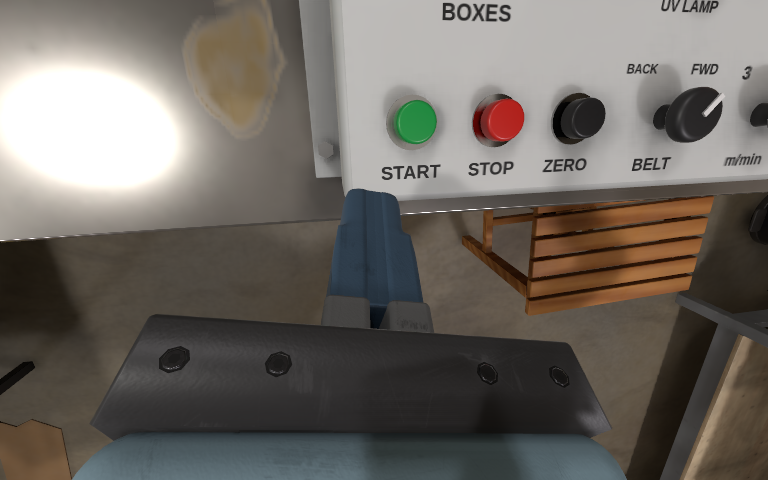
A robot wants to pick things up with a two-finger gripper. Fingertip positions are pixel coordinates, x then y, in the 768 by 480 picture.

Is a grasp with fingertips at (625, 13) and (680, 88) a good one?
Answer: No

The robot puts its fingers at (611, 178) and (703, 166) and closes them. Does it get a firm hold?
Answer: No

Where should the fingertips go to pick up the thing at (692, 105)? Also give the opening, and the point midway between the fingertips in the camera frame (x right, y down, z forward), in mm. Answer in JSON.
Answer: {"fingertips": [[659, 160], [680, 69]], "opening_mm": 52, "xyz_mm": [176, -75, 190]}

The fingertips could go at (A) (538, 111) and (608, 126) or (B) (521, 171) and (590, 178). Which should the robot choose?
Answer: A

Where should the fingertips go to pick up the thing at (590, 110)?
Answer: [[569, 156], [580, 78]]

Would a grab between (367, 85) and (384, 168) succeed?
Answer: No

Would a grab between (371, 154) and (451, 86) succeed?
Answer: Yes

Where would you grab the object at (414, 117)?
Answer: [[406, 79], [415, 163]]

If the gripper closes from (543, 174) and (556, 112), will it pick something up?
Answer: No

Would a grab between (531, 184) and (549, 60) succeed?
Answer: No

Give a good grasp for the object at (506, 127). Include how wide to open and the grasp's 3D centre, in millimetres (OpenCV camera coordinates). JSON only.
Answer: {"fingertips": [[495, 158], [497, 77]], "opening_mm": 43, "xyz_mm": [64, -69, 177]}

